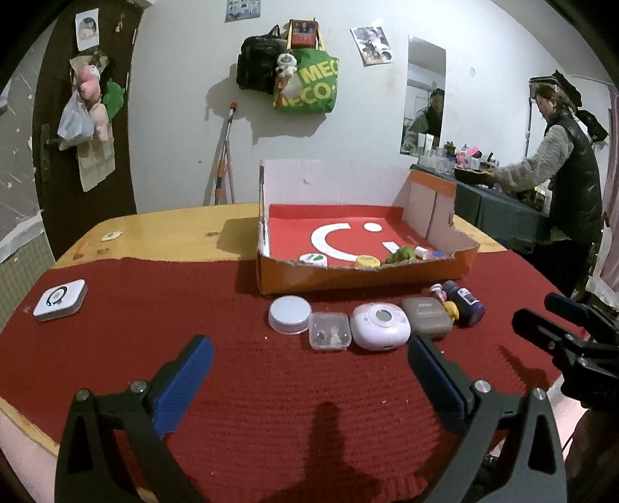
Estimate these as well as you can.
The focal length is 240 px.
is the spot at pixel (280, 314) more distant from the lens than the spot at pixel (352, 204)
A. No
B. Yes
A
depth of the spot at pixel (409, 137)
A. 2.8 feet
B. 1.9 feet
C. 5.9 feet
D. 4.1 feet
D
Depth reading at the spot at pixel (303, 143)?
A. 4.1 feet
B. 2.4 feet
A
